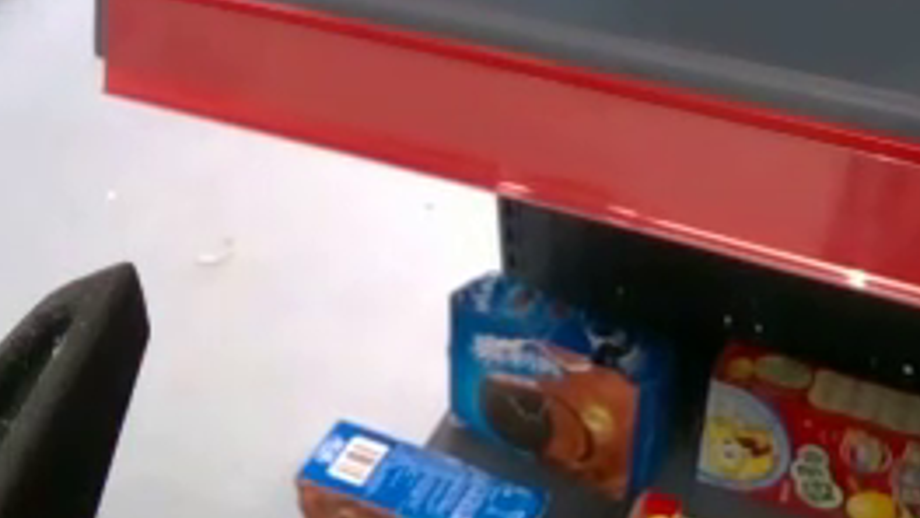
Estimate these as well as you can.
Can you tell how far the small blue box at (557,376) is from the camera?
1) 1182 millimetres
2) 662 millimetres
2
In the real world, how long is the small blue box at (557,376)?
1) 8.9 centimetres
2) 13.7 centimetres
2
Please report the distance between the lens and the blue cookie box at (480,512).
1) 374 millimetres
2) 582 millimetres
2
